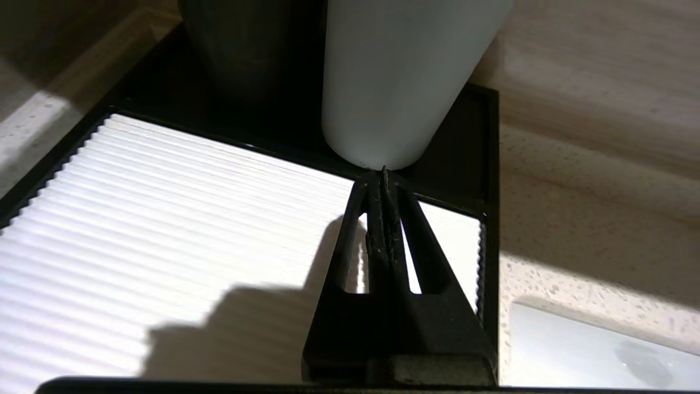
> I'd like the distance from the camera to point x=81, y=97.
Approximately 0.218 m.
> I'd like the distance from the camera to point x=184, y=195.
Approximately 0.159 m.
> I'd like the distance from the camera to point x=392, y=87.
Approximately 0.142 m.
